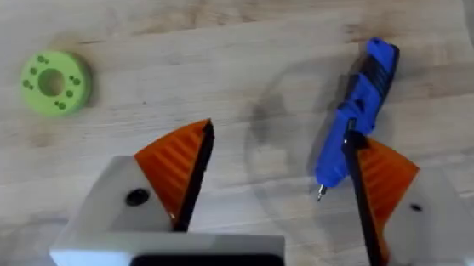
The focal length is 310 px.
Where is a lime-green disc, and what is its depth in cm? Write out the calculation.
Position in the image: (54, 76)
Opposite edges: (21, 83), (90, 83)
Size in pixels = 90 - 21 = 69 px
Real size ≈ 9.2 cm
Distance = focal length × real size / size in pixels = 310 × 9.2 / 69 = 41.3 cm
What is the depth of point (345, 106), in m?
0.40
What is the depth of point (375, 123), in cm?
43.1
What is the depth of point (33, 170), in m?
0.45
